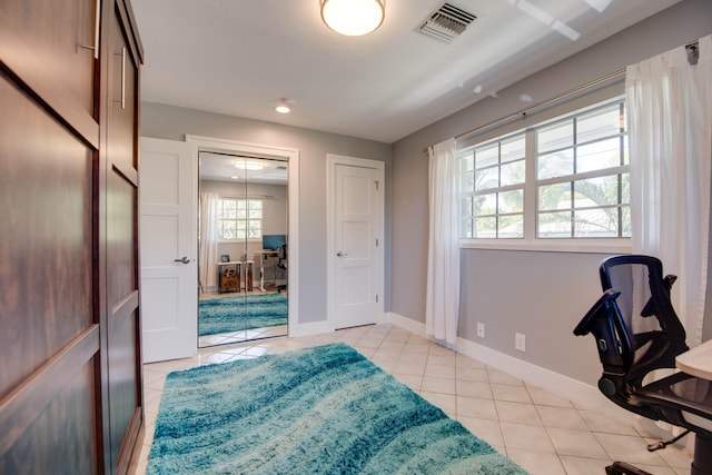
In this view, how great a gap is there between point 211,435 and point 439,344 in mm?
2276

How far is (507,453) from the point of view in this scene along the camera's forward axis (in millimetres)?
1641

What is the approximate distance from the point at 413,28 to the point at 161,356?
3326mm

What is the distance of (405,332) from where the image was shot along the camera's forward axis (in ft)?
12.3

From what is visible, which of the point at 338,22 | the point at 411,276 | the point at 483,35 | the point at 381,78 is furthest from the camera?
the point at 411,276

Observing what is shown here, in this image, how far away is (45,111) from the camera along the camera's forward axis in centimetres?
66

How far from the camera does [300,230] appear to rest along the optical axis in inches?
141

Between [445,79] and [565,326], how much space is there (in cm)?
209

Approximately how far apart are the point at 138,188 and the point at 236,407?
4.88 ft

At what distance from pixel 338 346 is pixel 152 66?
2.88 metres

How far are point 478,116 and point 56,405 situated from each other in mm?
3214

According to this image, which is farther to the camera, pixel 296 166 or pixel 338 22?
pixel 296 166

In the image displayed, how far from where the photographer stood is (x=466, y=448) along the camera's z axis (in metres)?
1.65

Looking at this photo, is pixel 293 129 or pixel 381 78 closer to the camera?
pixel 381 78

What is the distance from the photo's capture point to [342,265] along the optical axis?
152 inches

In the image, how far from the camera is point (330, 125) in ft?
11.6

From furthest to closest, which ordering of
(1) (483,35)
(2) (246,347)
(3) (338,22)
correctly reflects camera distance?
1. (2) (246,347)
2. (1) (483,35)
3. (3) (338,22)

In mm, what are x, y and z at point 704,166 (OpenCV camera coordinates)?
(1749, -357, 1560)

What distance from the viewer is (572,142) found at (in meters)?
2.28

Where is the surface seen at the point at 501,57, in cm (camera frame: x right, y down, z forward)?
(103, -128, 221)

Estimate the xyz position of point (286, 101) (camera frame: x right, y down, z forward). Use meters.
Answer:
(-0.65, -1.26, 2.89)

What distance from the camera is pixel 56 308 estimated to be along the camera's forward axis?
0.72 meters

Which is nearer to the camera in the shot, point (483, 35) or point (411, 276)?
point (483, 35)
